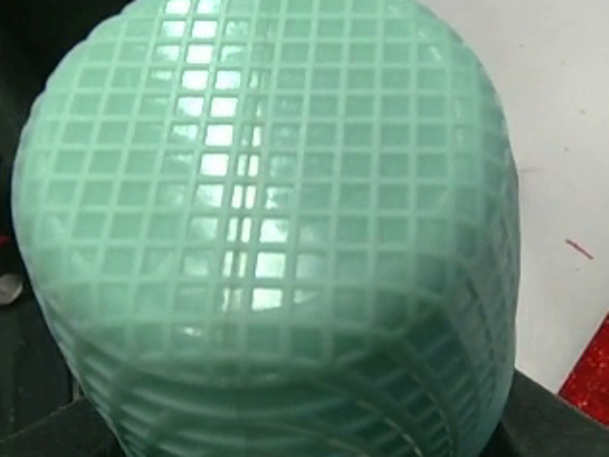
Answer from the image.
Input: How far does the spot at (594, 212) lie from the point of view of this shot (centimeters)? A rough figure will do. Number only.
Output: 53
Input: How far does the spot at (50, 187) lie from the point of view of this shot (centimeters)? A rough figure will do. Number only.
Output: 7
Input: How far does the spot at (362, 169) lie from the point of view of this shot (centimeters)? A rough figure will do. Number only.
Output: 6
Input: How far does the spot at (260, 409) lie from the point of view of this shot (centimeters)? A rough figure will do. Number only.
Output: 6
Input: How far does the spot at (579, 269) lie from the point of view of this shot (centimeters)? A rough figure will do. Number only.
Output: 51
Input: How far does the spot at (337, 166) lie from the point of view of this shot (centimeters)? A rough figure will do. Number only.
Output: 6
